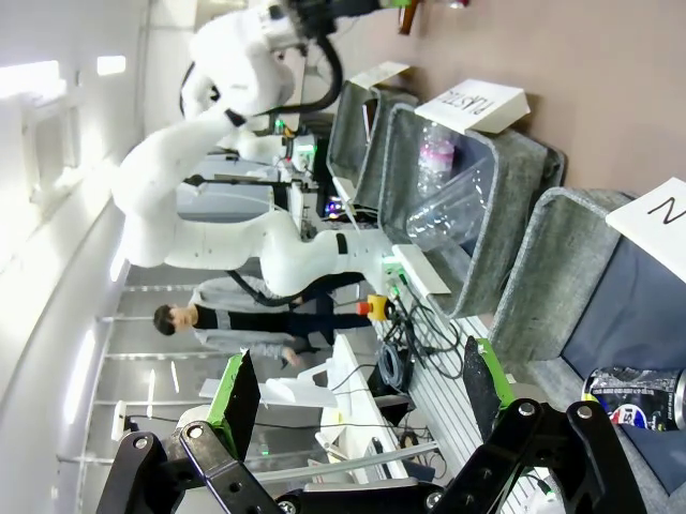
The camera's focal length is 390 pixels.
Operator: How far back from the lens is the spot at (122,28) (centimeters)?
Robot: 343.1 cm
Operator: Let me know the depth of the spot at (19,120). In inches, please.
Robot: 70.6 in
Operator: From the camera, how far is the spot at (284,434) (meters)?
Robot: 3.236 m
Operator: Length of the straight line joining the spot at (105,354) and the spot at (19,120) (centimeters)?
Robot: 230.4 cm
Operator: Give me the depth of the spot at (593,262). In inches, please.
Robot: 13.0 in
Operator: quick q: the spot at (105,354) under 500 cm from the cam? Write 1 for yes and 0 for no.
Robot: 1
